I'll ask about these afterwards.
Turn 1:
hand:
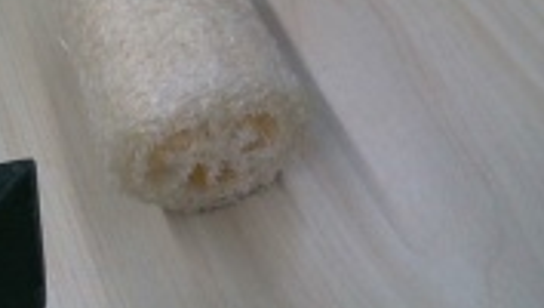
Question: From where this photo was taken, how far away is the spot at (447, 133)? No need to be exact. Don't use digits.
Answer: one hundred eighty-five millimetres

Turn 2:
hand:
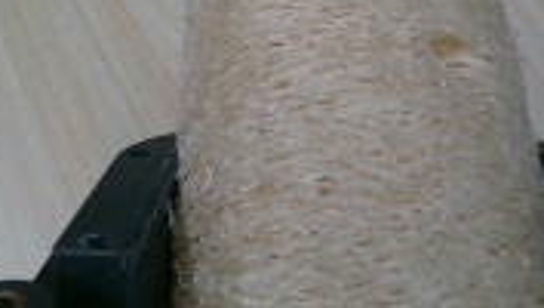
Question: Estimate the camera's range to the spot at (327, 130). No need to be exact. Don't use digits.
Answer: sixty-five millimetres

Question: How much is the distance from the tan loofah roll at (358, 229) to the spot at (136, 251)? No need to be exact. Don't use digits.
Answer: twenty-two millimetres

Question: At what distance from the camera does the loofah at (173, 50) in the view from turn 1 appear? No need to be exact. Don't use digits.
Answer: one hundred forty-four millimetres

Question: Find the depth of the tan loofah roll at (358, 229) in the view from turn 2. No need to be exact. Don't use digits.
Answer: sixty-two millimetres

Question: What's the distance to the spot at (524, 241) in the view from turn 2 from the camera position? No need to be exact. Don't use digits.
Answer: sixty-five millimetres

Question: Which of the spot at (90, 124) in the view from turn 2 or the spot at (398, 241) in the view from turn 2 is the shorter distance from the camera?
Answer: the spot at (398, 241) in the view from turn 2

